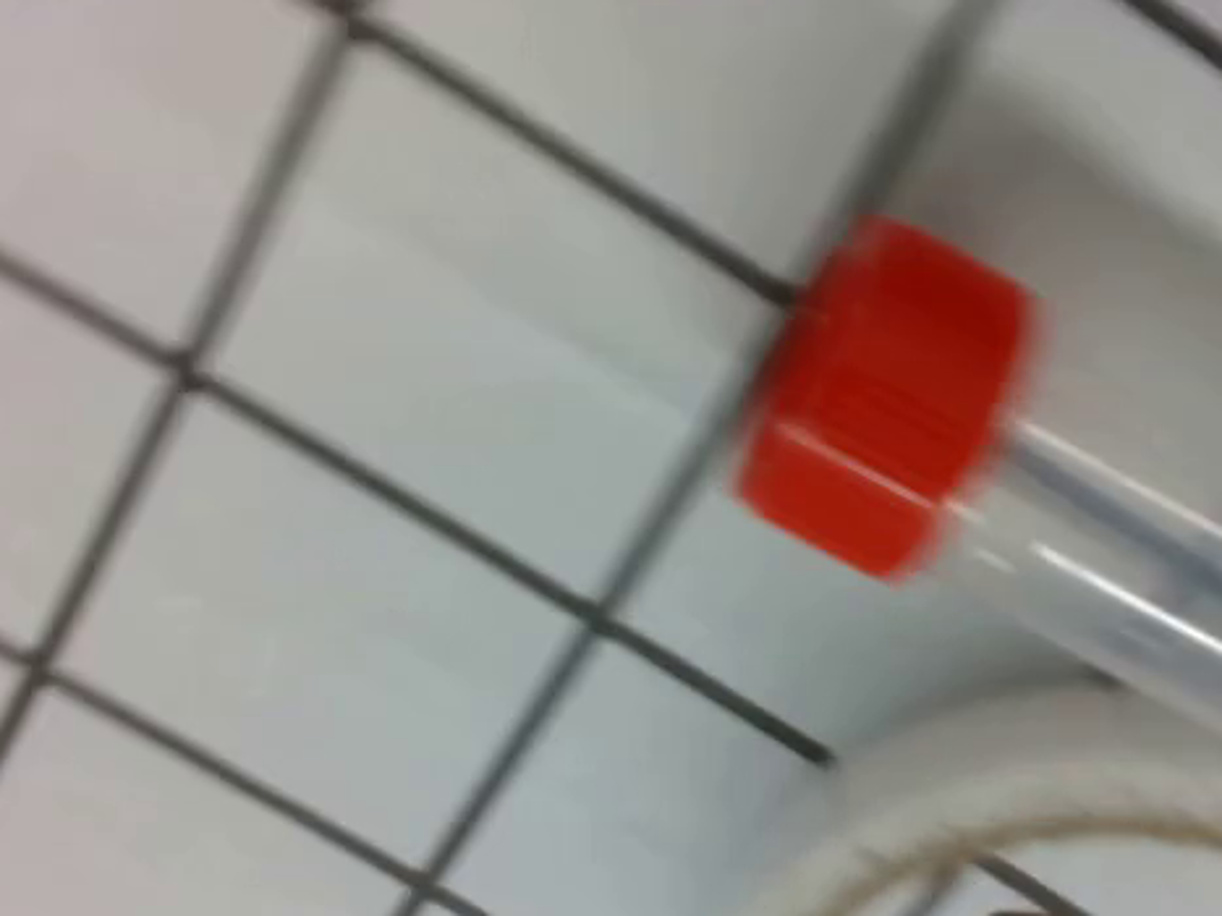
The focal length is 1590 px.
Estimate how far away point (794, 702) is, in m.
0.174
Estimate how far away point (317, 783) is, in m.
0.180
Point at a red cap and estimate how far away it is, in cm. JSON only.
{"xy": [885, 393], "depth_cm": 13.4}
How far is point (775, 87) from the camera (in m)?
0.153
